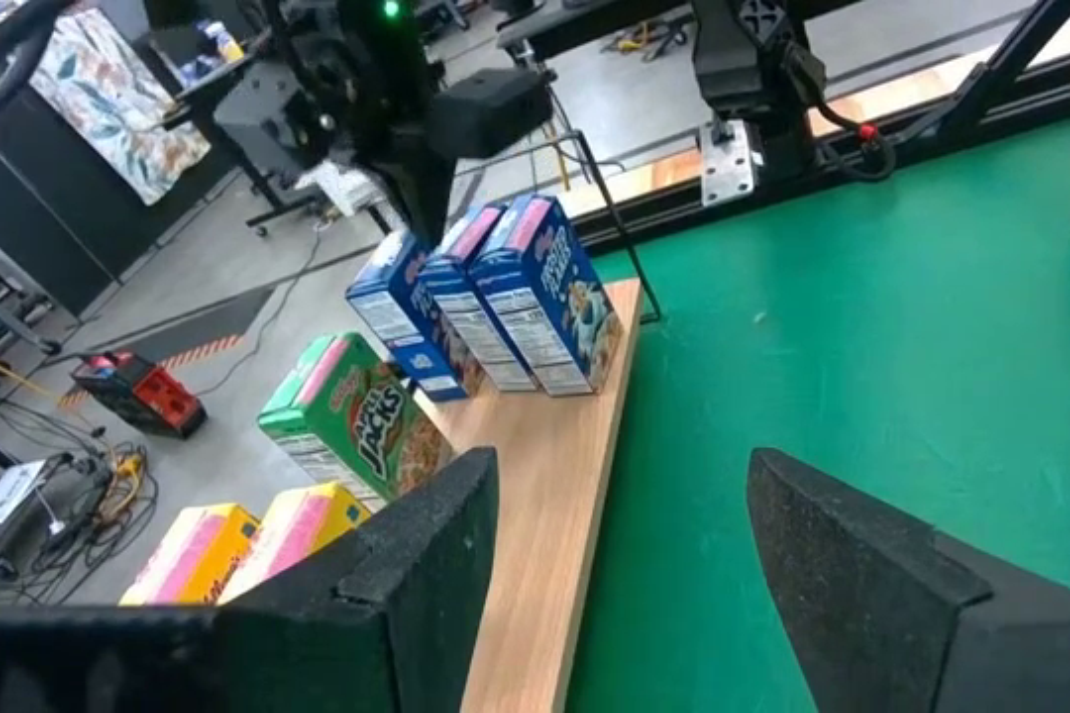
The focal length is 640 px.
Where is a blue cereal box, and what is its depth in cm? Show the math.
Location: (391, 300)
Edge pixels: (372, 257), (473, 392)
Span in the image = √((473 − 372)² + (392 − 257)²) = 169 px
True span ≈ 12.8 cm
Depth = focal length × true span / span in the image = 640 × 12.8 / 169 = 48.5 cm
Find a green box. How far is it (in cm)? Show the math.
Location: (343, 416)
Edge pixels: (309, 472), (399, 383)
Span in the image = √((399 − 309)² + (472 − 383)²) = 127 px
True span ≈ 7.9 cm
Depth = focal length × true span / span in the image = 640 × 7.9 / 127 = 39.8 cm
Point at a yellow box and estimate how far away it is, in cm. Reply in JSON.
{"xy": [201, 551], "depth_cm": 30.6}
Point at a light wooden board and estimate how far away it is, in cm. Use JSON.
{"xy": [549, 434], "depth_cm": 44.6}
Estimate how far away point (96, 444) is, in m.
2.89
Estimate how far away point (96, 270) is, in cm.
466.0
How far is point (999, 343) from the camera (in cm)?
39.9
